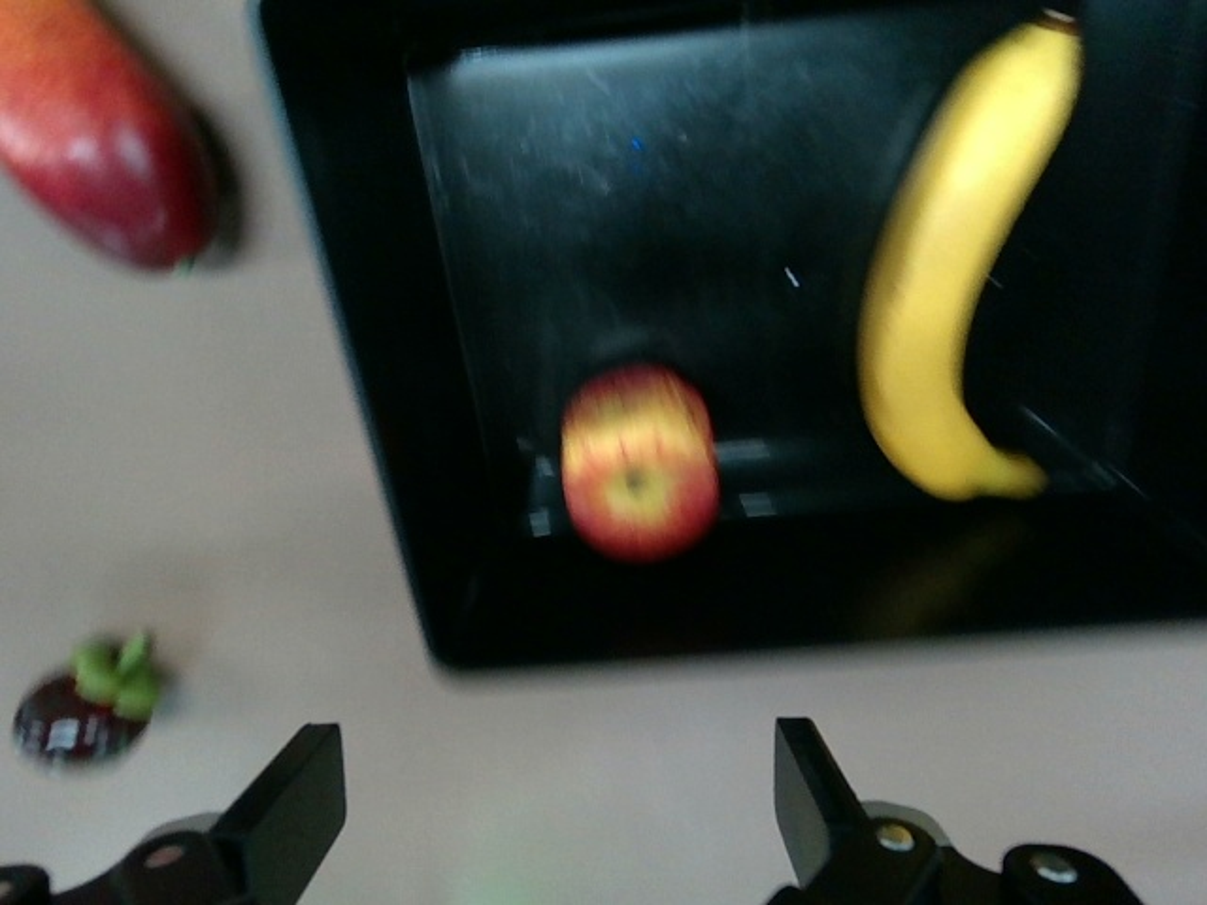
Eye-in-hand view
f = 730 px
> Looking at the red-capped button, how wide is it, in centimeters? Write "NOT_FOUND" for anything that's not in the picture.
NOT_FOUND
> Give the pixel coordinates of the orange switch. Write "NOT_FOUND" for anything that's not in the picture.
NOT_FOUND
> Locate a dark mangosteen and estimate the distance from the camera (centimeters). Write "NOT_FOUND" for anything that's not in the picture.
[87, 702], 38.1 cm
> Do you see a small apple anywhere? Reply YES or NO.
YES.
